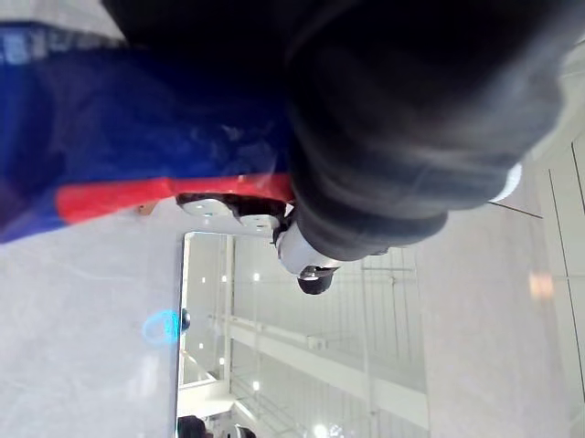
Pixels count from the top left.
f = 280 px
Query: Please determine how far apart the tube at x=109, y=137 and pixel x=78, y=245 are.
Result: It's about 40.1 cm.
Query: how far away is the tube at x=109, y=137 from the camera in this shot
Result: I'd say 6.7 cm.
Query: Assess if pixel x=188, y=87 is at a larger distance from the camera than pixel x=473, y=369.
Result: no
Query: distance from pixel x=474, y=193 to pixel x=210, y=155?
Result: Roughly 6.9 cm in a straight line.
